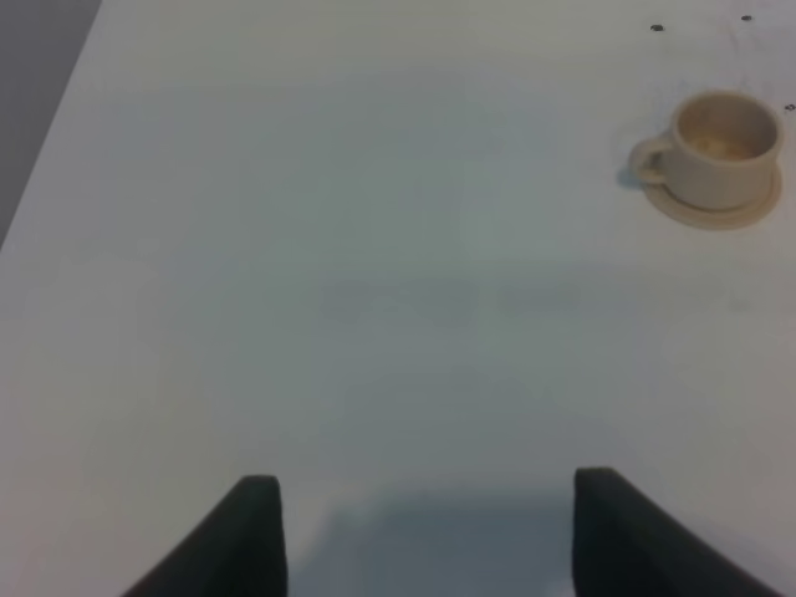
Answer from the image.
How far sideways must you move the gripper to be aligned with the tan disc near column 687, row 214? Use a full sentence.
Compared with the fingertips, the tan disc near column 687, row 214 sits off to the side by 5.6 inches to the right.
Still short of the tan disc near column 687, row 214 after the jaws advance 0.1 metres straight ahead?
yes
